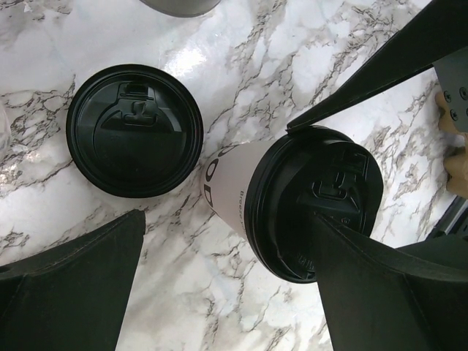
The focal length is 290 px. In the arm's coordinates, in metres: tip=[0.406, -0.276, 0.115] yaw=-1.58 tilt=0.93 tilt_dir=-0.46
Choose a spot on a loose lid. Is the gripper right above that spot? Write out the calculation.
Loose lid: at (135, 129)
Spot straight below the gripper: (167, 195)
Gap right in the image ≈ -0.026 m
Gap up in the image ≈ 0.051 m
Image right, in the arm's axes = (cos(yaw), sin(yaw)) = (cos(-1.58), sin(-1.58)) = (-0.009, -1.000)
Image up, in the arm's axes = (-sin(yaw), cos(yaw)) = (1.000, -0.009)
Move = gap right · image right + gap up · image up = -0.026 · (-0.009, -1.000) + 0.051 · (1.000, -0.009) = (0.051, 0.026) m
New position = tip + move = (0.406, -0.276) + (0.051, 0.026) = (0.457, -0.250) m
Length of the move = √(0.051² + 0.026²) = 0.057 m
Lined up (within 0.02 m)? 0.057 ≥ 0.02, so no
